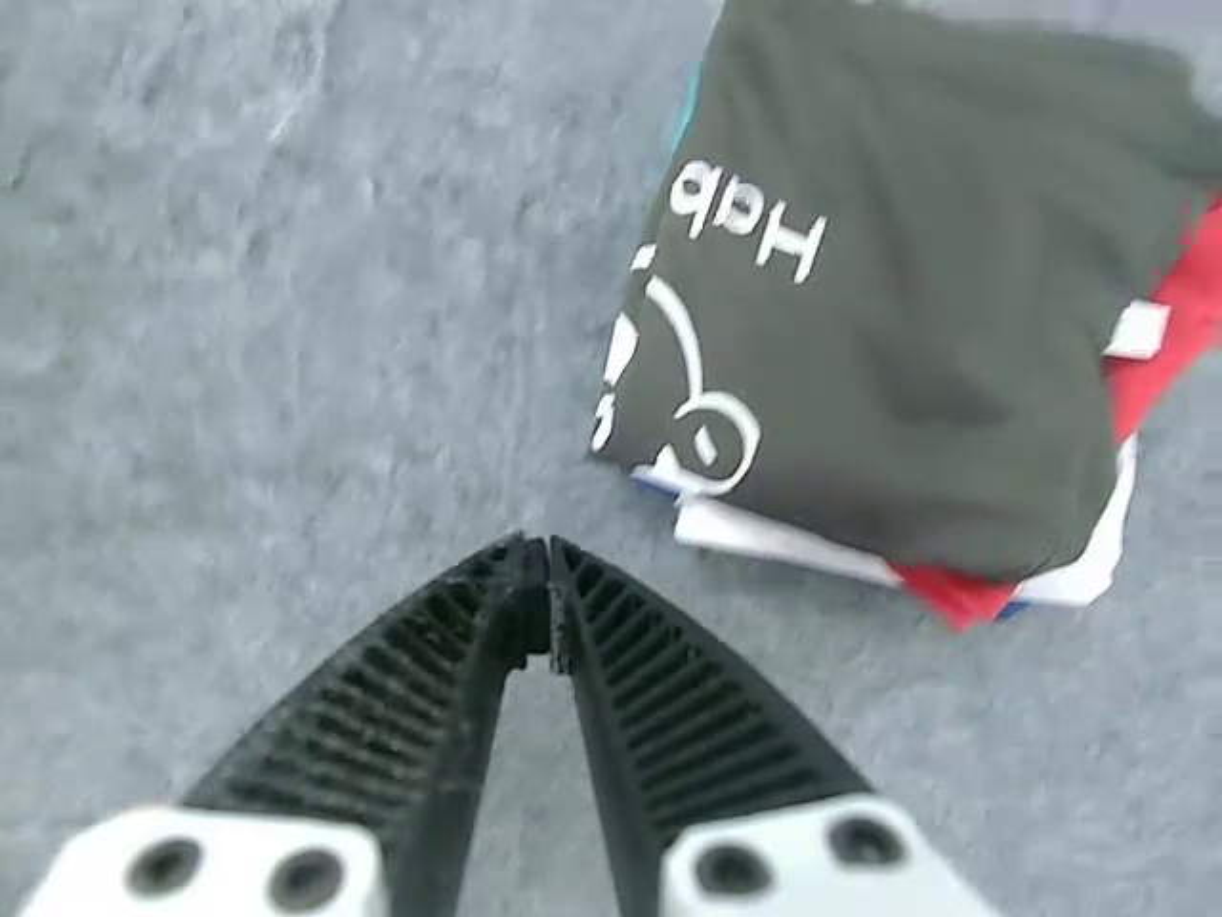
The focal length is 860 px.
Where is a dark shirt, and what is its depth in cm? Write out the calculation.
Position in the image: (955, 251)
Edges: (651, 214), (1180, 372)
Size in the image = sqrt((1180 - 651)^2 + (372 - 214)^2) = 552 px
Real size ≈ 16.6 cm
Depth = focal length * real size / size in the image = 860 * 16.6 / 552 = 25.9 cm
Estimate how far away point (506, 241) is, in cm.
29.4
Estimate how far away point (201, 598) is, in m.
0.269
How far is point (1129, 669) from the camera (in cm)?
35.8
